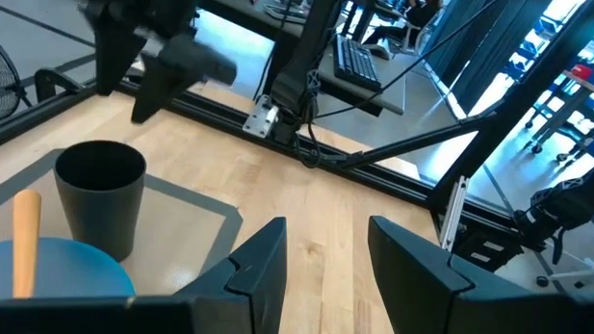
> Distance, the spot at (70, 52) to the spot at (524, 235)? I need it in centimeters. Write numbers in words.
two hundred eighty-nine centimetres
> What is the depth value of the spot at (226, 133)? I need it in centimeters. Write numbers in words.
sixty-four centimetres
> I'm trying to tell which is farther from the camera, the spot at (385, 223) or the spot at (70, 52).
the spot at (70, 52)
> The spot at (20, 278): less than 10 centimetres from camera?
no
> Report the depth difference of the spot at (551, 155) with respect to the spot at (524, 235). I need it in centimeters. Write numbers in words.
three hundred forty-seven centimetres
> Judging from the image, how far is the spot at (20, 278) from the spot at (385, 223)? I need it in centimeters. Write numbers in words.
thirty-two centimetres
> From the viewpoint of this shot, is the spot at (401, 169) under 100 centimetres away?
yes
